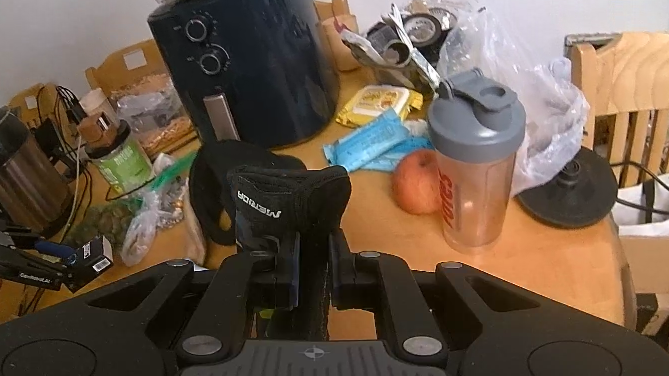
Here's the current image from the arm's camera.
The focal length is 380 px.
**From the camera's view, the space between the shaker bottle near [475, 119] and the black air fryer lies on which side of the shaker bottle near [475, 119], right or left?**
left

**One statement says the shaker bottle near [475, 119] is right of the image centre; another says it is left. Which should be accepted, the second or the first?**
the first

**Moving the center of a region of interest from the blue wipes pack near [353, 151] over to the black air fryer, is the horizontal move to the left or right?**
left

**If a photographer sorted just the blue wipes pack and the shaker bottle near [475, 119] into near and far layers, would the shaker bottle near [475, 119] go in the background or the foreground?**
the foreground

